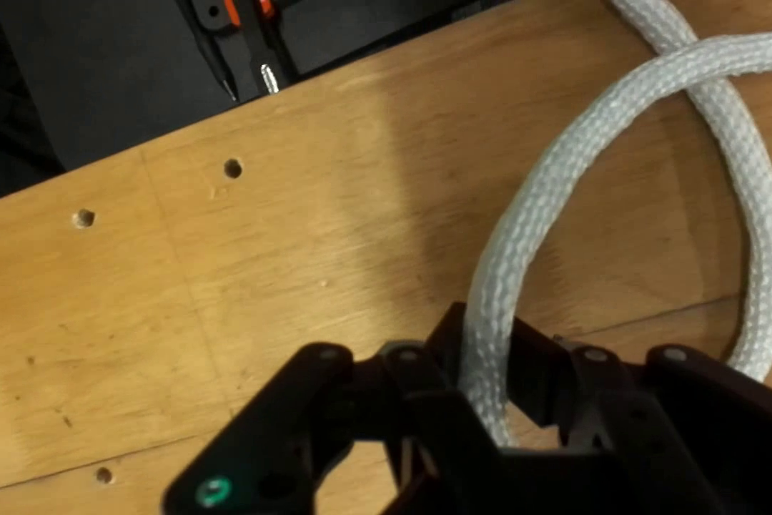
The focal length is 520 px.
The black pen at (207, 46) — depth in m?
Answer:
approximately 0.364 meters
